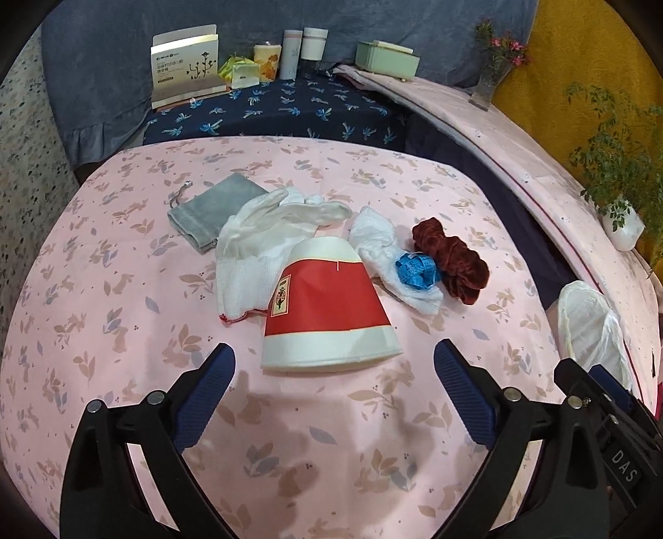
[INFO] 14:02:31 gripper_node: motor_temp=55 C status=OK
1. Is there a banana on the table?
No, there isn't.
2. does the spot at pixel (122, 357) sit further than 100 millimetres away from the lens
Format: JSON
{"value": true}
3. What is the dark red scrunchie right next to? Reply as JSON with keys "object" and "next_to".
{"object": "dark red scrunchie", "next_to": "crumpled blue item"}
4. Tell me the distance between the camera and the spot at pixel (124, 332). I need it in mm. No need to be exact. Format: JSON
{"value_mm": 152}
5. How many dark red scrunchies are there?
Just one
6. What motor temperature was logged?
55 C
